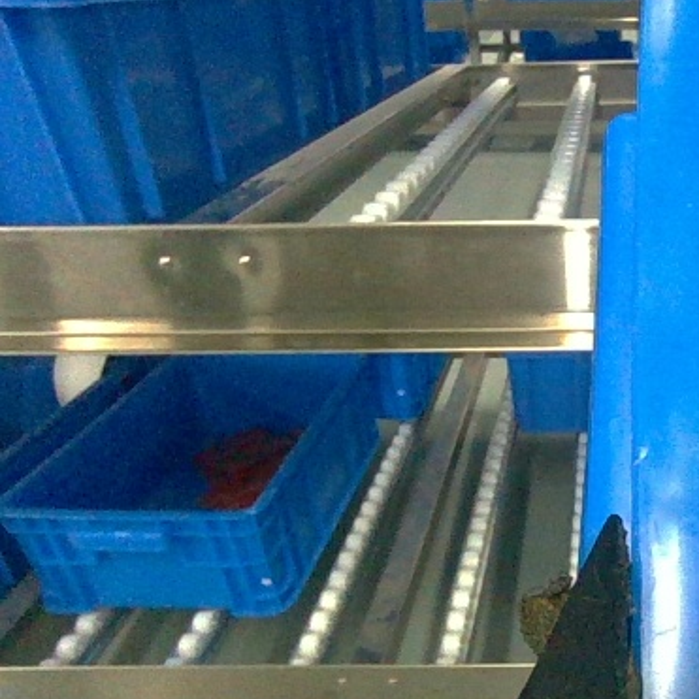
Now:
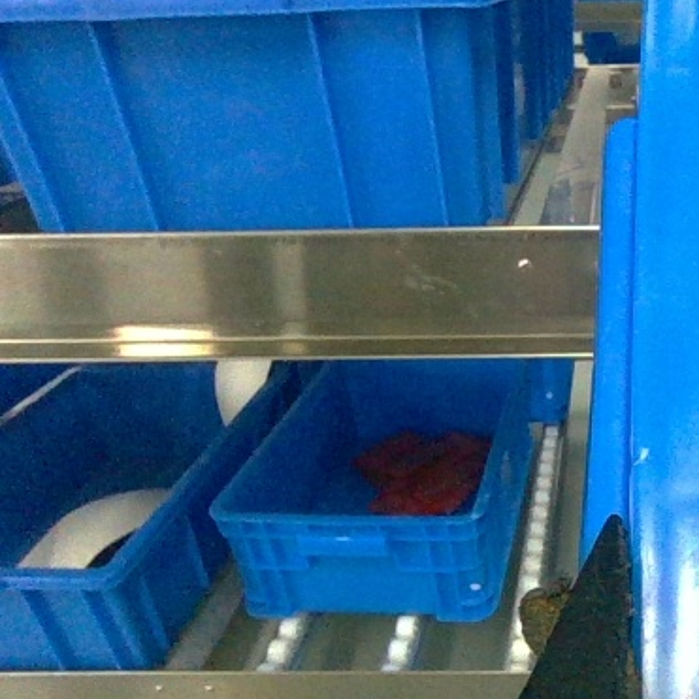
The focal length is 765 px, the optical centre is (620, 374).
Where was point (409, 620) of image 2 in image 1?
[206, 615]
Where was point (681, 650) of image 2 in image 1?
moved
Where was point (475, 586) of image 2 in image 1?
[266, 581]
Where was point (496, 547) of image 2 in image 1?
[298, 542]
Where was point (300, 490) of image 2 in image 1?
[122, 484]
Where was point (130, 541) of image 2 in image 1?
out of view
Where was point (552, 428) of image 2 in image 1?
[407, 426]
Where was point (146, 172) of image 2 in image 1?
out of view
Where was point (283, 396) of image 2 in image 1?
[121, 392]
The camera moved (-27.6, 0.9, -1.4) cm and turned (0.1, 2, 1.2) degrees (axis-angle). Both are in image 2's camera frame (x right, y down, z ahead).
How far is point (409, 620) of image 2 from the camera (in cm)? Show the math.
Match in image 1: (206, 615)
Lens distortion: small
With the camera's turn undone = (206, 615) rotated by (-0.1, -2, -1.2) degrees = (176, 630)
Parallax in x = 176 - 409 = -233 px
Pixels from centre = 176 - 620 = -444 px
Depth = (focal length * move right - pixels from centre * move ahead) / parallax = (765 * (-27.6) - (-444) * (-1.4)) / (-233) = (-21114 - 621.6) / (-233) = -21735.6 / (-233) = 93.3 cm
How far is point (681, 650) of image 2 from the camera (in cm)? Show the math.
Match in image 1: it moved, so can't triangulate
Estimated depth ~ 7.7 cm
